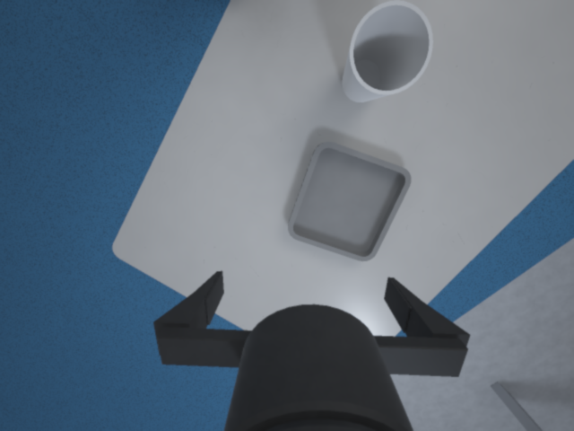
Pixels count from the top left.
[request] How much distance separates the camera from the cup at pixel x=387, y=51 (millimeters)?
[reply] The depth is 233 mm.
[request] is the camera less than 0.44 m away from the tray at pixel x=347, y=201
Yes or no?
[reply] Yes
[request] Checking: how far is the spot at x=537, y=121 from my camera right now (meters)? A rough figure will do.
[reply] Approximately 0.27 m.
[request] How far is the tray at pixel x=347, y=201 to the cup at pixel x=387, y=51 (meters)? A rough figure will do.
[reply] Roughly 0.17 m.
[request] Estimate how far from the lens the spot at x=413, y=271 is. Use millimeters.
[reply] Estimated at 332 mm.
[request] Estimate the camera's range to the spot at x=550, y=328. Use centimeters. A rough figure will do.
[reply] Maybe 123 cm.
